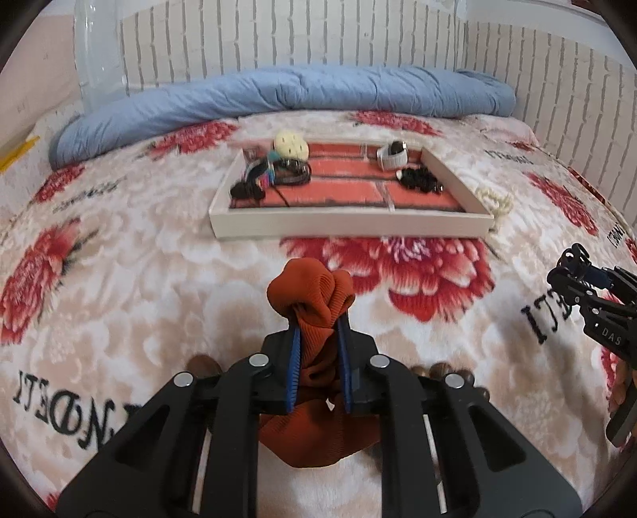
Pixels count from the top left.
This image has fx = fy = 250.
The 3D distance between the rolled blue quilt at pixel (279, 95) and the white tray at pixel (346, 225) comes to 0.620 meters.
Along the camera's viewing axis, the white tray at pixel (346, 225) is 0.243 meters out.
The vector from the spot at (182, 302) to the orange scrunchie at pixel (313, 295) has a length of 0.149 meters.
